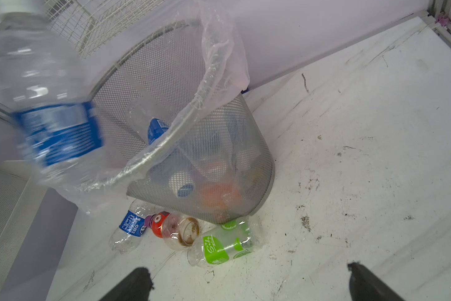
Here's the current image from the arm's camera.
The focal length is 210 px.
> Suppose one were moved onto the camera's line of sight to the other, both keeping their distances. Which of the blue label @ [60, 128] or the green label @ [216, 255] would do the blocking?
the blue label
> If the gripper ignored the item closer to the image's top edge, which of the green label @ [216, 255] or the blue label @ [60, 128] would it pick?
the green label
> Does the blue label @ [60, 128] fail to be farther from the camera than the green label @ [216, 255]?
yes
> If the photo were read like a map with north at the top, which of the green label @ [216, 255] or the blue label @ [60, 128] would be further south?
the green label
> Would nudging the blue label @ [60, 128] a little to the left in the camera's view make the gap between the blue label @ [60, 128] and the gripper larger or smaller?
larger
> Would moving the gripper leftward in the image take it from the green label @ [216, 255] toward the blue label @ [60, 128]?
yes
